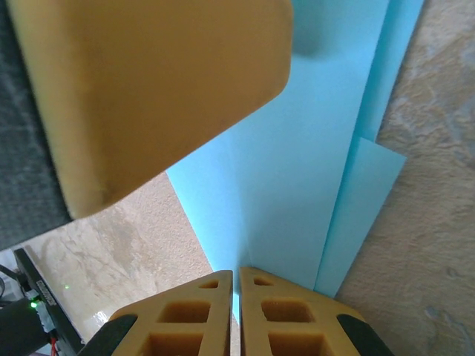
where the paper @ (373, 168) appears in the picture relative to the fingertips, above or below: above
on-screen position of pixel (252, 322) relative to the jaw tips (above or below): below
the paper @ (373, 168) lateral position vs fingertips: right by 2.7 centimetres
